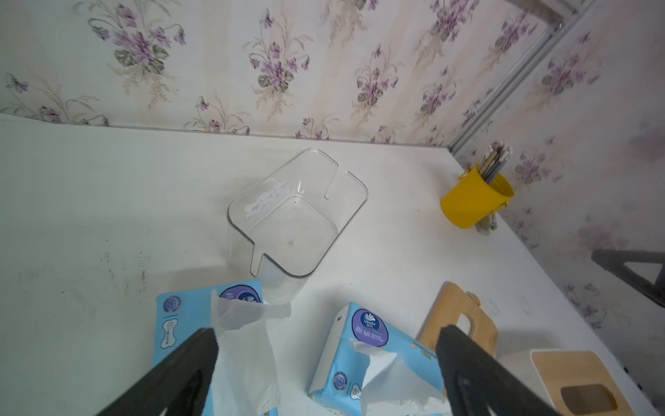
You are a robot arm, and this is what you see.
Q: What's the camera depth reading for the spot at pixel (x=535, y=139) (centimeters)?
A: 66.3cm
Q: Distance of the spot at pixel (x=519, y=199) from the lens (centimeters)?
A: 70.7cm
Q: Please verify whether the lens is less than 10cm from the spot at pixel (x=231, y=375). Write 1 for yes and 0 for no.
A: 0
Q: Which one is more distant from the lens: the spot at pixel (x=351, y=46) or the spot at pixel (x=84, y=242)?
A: the spot at pixel (x=351, y=46)
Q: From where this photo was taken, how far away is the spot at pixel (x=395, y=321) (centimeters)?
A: 36.4cm
